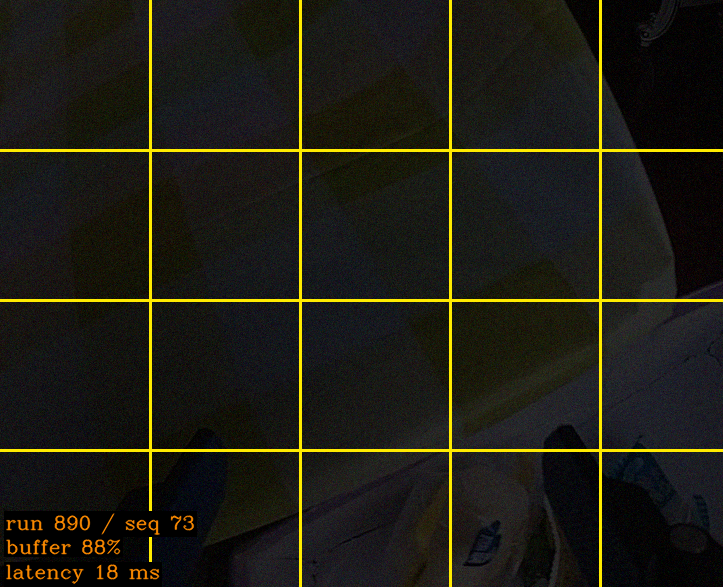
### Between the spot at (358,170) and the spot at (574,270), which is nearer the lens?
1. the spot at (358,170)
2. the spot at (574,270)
2

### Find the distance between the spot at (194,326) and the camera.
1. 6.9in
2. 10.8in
1

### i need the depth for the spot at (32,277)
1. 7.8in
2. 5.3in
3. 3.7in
1

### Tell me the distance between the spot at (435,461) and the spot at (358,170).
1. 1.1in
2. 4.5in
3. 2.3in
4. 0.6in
2

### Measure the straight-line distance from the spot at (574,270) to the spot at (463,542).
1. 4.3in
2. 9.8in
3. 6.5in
1

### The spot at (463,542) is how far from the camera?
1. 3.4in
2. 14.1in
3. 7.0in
3

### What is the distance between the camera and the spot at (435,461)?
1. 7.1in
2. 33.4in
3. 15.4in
1

